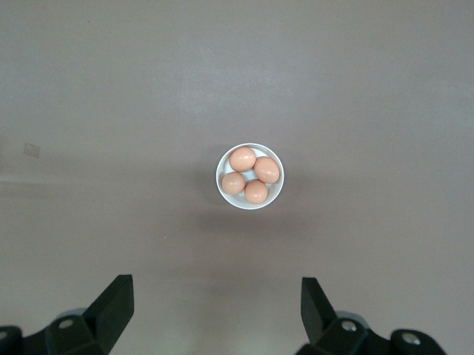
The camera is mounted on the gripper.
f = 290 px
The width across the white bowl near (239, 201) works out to 12 centimetres.
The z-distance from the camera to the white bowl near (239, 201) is 52 centimetres.
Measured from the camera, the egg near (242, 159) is 50 centimetres away.
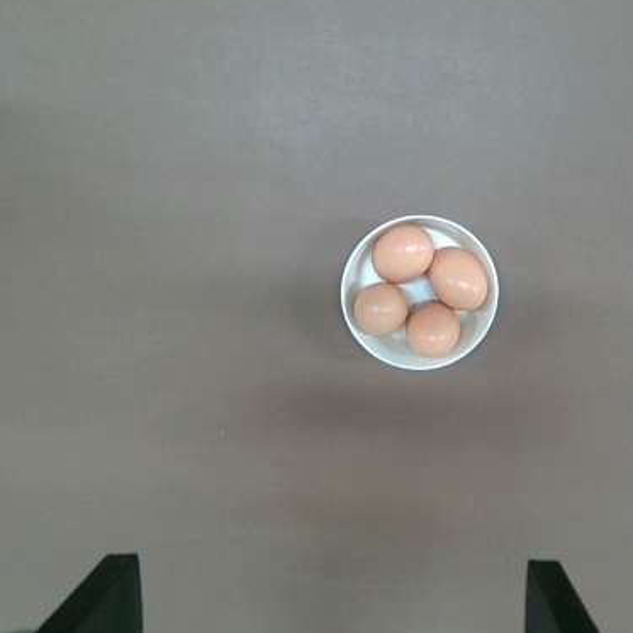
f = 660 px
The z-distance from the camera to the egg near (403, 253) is 49 centimetres.
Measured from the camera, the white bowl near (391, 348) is 51 centimetres away.
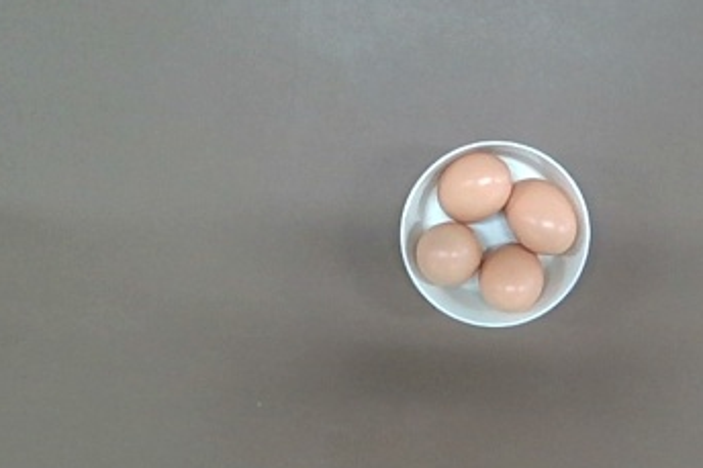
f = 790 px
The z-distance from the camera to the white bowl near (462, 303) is 51 centimetres.
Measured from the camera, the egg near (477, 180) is 49 centimetres away.
